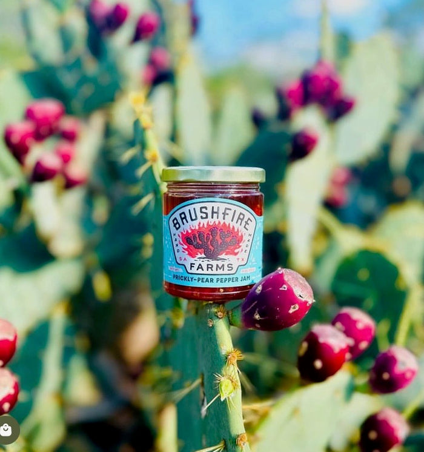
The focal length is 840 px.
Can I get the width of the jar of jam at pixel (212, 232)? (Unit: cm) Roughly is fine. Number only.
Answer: 7
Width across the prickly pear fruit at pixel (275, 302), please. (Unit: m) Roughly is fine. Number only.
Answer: 0.04
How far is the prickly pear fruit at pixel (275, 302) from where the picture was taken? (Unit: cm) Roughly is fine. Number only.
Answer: 55
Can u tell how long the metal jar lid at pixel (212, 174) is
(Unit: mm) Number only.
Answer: 72
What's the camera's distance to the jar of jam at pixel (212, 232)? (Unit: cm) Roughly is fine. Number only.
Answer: 58
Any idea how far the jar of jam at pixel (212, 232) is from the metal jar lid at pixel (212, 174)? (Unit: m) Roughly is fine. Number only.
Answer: 0.04
